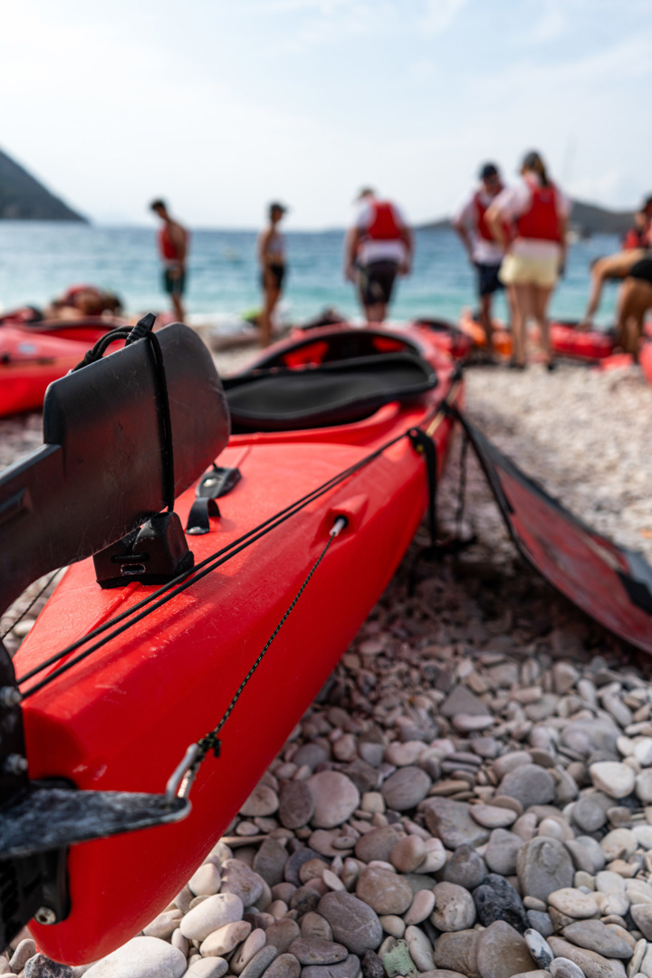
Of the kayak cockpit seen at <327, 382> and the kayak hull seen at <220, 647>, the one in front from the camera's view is the kayak hull.
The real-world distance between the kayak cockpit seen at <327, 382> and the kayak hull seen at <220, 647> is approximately 101 cm.
